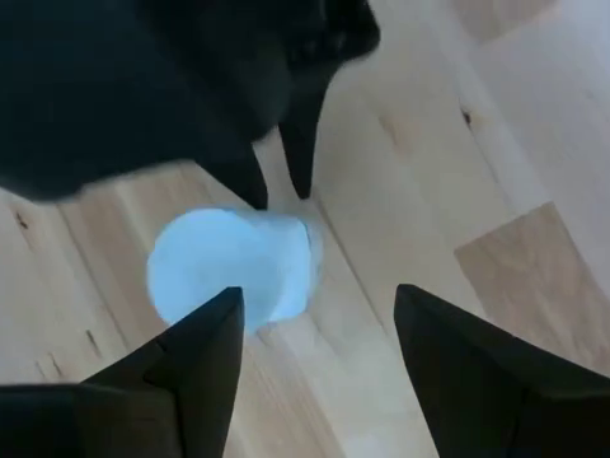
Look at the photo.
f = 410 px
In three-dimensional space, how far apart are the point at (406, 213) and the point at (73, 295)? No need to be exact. 18 centimetres
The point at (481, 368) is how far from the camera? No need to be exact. 7 centimetres
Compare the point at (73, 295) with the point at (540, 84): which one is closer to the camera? the point at (540, 84)
